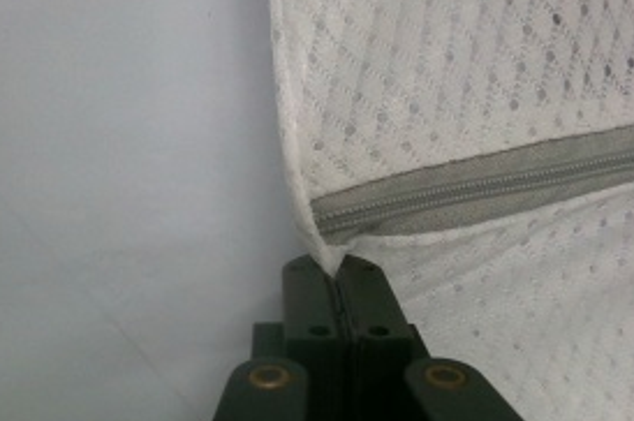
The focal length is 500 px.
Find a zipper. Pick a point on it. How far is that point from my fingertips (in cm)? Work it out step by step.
Where the fingertips would meet: at (325, 294), depth ≈ 11.2 cm
Zipper: at (531, 167), depth ≈ 12.0 cm
Forward = object depth - fingertip depth = 12.0 - 11.2 = 0.8 cm
Right of the fingertips ≈ 5.0 cm
Down from the fingertips ≈ -3.0 cm
Total distance = √(forward² + right² + down²) = √(0.8² + 5.0² + (-3.0)²) = 5.9 cm
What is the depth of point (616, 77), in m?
0.13
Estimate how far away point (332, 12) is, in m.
0.11
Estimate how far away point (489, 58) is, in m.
0.12
